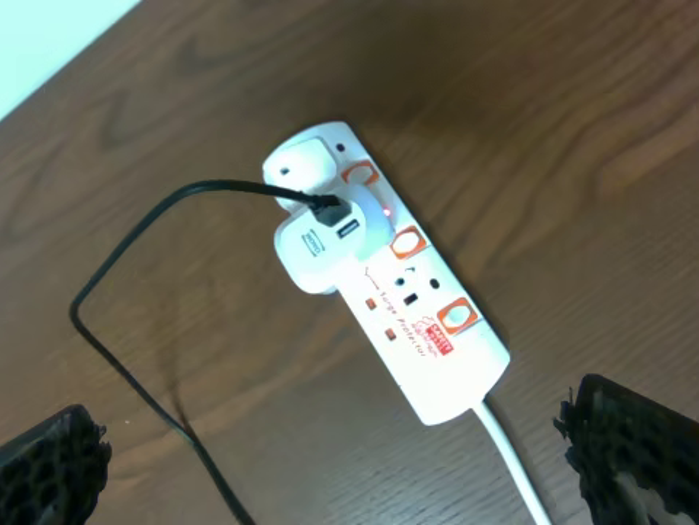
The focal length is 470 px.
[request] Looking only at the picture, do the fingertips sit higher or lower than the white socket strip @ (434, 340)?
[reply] lower
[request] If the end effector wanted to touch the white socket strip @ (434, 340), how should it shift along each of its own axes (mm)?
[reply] right by 69, down by 91, forward by 168
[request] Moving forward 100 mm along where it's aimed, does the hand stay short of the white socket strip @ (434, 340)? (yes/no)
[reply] yes
